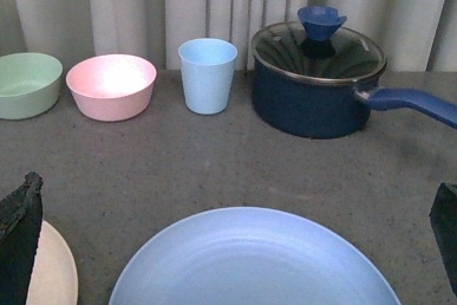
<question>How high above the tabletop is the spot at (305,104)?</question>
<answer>Its height is 5.0 centimetres.</answer>
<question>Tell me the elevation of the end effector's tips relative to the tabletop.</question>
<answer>I'd estimate 27.7 centimetres.</answer>
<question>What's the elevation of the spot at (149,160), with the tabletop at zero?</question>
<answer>It's 0.0 centimetres up.</answer>
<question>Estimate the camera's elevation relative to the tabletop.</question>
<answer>It's 34.8 centimetres up.</answer>
